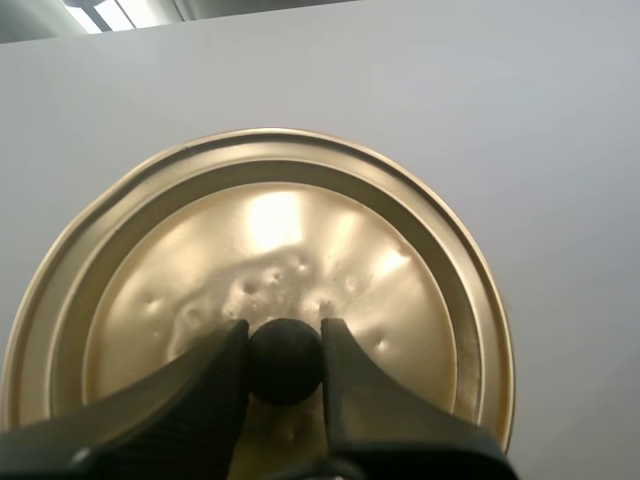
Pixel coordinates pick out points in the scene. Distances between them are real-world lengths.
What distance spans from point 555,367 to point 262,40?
47.5 cm

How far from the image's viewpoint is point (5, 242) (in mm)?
381

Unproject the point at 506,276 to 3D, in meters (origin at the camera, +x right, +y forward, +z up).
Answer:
(0.192, 0.416, -0.040)

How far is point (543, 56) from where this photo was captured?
429 millimetres

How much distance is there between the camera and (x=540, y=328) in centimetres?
41.9

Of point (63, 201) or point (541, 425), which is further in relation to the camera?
point (541, 425)

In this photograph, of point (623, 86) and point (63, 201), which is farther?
point (623, 86)

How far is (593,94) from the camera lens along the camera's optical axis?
0.43 m

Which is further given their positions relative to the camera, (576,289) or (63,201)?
(576,289)

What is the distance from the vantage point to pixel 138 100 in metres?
0.40

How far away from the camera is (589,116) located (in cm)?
42.8

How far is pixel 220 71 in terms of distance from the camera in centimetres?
40.6

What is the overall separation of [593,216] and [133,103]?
50.7 cm

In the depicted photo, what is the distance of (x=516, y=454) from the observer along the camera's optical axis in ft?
1.38

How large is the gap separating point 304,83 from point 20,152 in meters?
0.30

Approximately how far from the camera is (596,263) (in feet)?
1.39

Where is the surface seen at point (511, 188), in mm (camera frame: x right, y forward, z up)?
(199, 419, 55)

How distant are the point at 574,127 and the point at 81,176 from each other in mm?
527

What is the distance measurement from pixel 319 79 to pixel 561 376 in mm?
416

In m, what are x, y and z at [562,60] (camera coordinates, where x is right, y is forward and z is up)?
(0.263, 0.430, 0.200)

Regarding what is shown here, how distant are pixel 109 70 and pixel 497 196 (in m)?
0.43
